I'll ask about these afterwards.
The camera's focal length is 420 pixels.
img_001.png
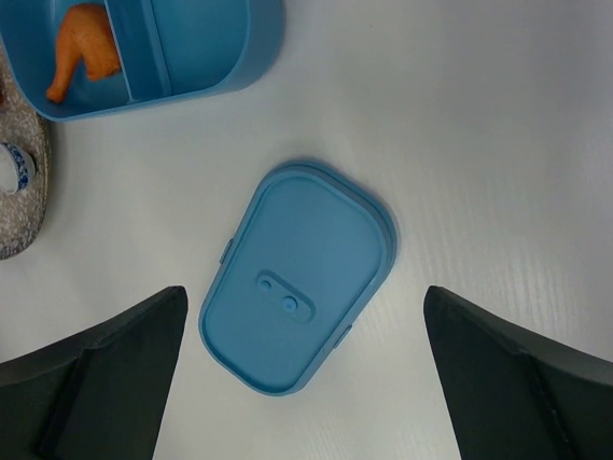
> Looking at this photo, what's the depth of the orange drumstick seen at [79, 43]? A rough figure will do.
about 27 cm
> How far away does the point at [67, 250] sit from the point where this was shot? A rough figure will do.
about 39 cm
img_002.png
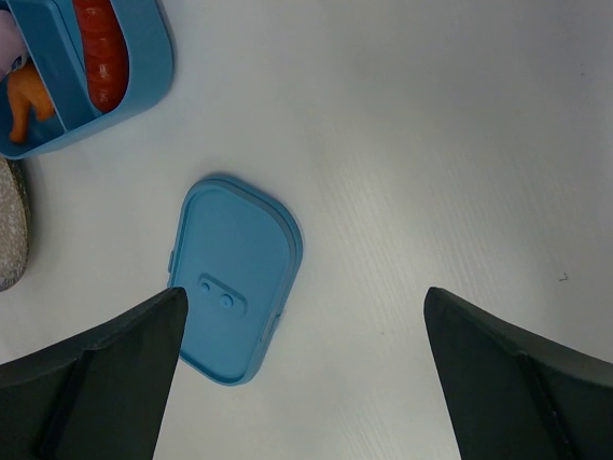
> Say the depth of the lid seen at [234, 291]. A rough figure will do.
about 33 cm
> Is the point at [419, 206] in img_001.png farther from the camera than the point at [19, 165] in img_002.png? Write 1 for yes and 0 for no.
0
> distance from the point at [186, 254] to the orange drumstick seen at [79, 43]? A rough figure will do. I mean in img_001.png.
about 16 cm
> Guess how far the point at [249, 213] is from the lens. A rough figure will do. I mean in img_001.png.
about 28 cm
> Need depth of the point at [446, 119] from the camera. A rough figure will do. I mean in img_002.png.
about 23 cm
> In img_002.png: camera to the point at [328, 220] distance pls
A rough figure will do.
about 28 cm
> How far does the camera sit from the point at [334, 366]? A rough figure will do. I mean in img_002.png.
about 32 cm
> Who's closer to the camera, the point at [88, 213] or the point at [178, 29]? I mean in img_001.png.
the point at [178, 29]
